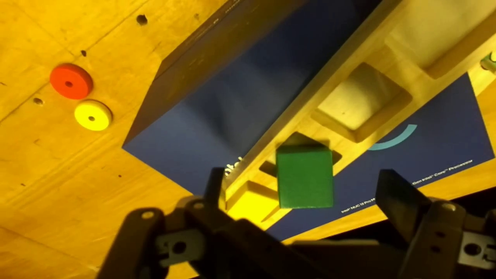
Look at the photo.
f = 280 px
Query: Teleop here, how wide is the green block at pixel [304, 179] so I can set the jaws?
(a) 6 centimeters (b) 3 centimeters
Result: (b) 3 centimeters
Query: Find the distance between the yellow disc at pixel [93, 114] and the camera.
(a) 22 centimeters (b) 31 centimeters (c) 45 centimeters
Result: (b) 31 centimeters
Query: So how far away from us is the dark blue box at pixel [228, 96] in this picture?
(a) 16 centimeters (b) 4 centimeters (c) 2 centimeters (d) 8 centimeters
Result: (a) 16 centimeters
Query: Which of the slotted wooden board at pixel [410, 73] or the green block at pixel [304, 179] is the shorter distance from the camera?
(a) the slotted wooden board (b) the green block
Result: (a) the slotted wooden board
